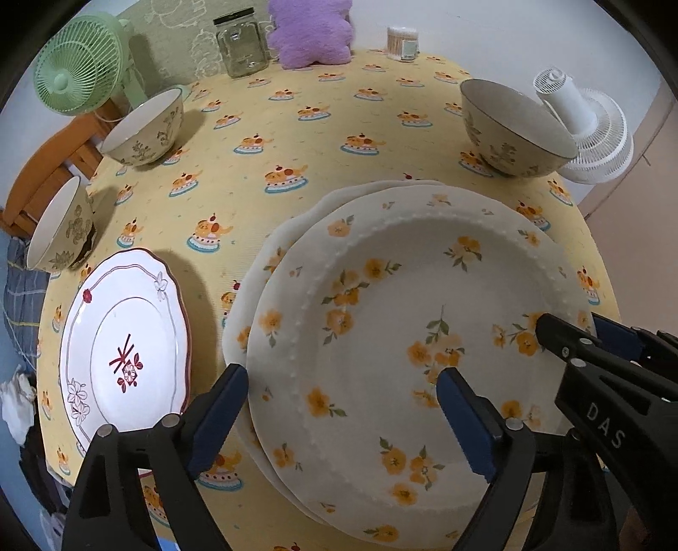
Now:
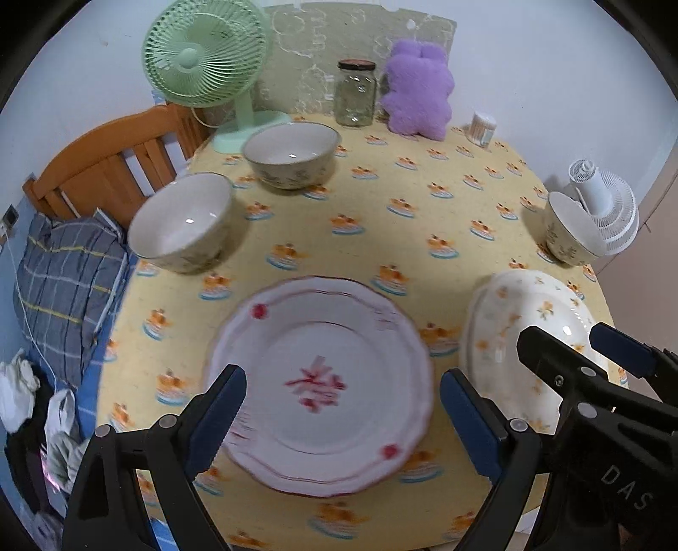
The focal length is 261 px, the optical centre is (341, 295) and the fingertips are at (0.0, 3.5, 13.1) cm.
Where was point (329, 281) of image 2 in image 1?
[125, 255]
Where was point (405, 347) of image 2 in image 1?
[171, 318]
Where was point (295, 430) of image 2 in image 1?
[112, 407]
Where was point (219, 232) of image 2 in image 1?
[69, 229]
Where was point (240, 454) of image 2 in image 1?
[75, 427]
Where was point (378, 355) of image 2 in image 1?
[167, 330]
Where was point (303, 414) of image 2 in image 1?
[118, 393]
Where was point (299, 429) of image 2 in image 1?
[114, 406]
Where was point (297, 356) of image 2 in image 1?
[116, 335]
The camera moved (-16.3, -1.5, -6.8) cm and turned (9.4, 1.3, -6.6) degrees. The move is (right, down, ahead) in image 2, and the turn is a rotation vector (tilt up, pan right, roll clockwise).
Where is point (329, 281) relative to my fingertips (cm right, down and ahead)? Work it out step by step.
Same point in image 1: (125, 255)
Lens distortion: too large to triangulate
Depth by eye ≈ 22.3 cm
Right of the camera = (x - centre x) · depth / focal length = (329 - 341) · 22.3 / 261 = -1.0 cm
Down from the camera = (y - centre y) · depth / focal length = (281 - 295) · 22.3 / 261 = -1.2 cm
Offset = (right, down, depth) - fingertips = (-1.0, -1.2, 22.3) - (0.0, 3.5, 13.1) = (-1.0, -4.7, 9.2) cm
Would the fingertips close on that exact spot? no
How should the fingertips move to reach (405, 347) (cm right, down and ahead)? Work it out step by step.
Same point in image 1: (171, 318)
Lens distortion: too large to triangulate
Depth by eye ≈ 20.0 cm
Right of the camera ≈ 5.1 cm
Down from the camera ≈ 4.1 cm
Offset = (right, down, depth) - fingertips = (5.1, 4.1, 20.0) - (0.0, 3.5, 13.1) = (5.1, 0.6, 6.9) cm
Would the fingertips close on that exact spot? no
